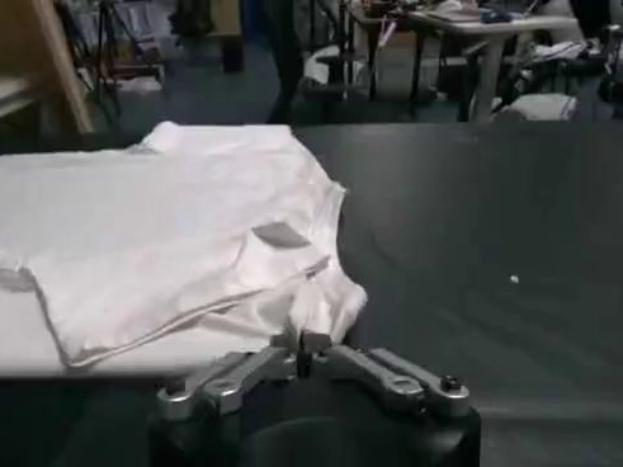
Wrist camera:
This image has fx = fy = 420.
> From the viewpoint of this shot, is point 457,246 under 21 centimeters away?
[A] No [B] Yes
[A] No
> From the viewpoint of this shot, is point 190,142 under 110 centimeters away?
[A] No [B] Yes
[B] Yes
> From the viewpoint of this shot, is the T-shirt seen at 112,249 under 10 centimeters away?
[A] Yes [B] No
[B] No
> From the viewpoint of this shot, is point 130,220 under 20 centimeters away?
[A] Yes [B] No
[B] No
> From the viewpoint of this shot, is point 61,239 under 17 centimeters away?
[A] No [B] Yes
[A] No
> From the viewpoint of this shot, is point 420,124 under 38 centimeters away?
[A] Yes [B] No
[B] No
